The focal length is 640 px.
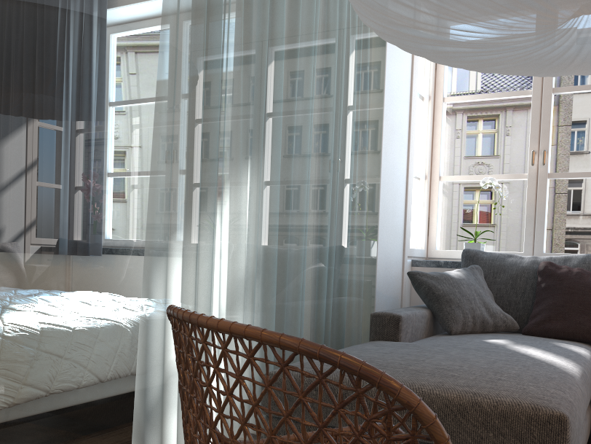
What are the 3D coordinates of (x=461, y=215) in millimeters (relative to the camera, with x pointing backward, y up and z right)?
(-61795, 574, 15782)

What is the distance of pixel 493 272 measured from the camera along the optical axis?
3594mm

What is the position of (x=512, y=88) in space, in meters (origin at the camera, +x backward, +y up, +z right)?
(-59.62, 11.85, 19.41)

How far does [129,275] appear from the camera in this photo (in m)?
1.85

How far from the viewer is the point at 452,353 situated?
2.49 meters

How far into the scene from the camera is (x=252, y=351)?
0.68 meters

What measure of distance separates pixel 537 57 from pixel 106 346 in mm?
1584

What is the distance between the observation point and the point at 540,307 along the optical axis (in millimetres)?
3311

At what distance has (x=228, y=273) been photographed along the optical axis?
7.55 feet

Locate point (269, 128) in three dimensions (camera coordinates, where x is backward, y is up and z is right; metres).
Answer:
(-2.56, 0.36, -0.10)

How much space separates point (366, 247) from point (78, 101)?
6.79ft

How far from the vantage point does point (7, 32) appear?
4.94ft

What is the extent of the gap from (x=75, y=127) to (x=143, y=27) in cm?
42

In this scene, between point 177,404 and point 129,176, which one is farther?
point 177,404

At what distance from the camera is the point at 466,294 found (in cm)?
332

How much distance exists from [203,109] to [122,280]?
2.19 feet

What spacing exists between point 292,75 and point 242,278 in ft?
2.94

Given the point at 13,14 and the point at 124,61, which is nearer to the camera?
the point at 13,14

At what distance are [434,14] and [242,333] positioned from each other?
1.41 meters

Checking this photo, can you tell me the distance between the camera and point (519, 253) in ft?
13.7

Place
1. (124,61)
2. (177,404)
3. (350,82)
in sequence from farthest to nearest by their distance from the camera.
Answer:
1. (350,82)
2. (177,404)
3. (124,61)

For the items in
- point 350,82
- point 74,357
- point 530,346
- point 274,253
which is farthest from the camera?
point 350,82

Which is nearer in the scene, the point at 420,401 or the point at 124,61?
the point at 420,401
